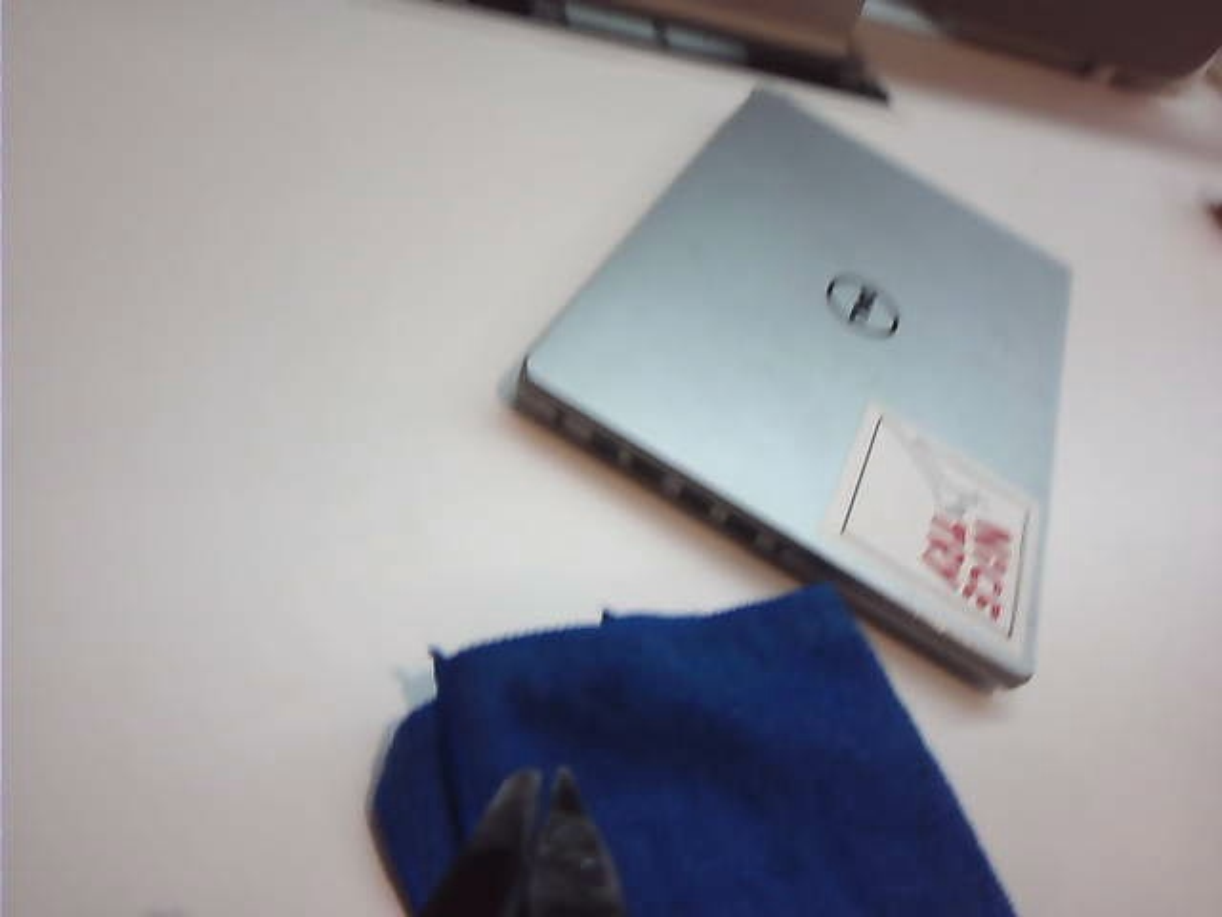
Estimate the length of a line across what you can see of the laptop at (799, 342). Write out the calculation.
Actual span ≈ 22.7 cm
Edge pixels: (625, 239), (1049, 491)
Span in pixels = √((1049 - 625)² + (491 - 239)²) = 493 px
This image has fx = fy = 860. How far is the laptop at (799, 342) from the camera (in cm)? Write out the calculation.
Depth = focal length × actual span / span in pixels = 860 × 22.7 / 493 = 39.6 cm
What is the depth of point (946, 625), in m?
0.328
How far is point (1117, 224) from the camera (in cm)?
66.0
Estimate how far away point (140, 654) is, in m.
0.240
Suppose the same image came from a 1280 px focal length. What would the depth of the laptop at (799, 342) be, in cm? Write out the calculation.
Depth = focal length × actual span / span in pixels = 1280 × 22.7 / 493 = 58.9 cm
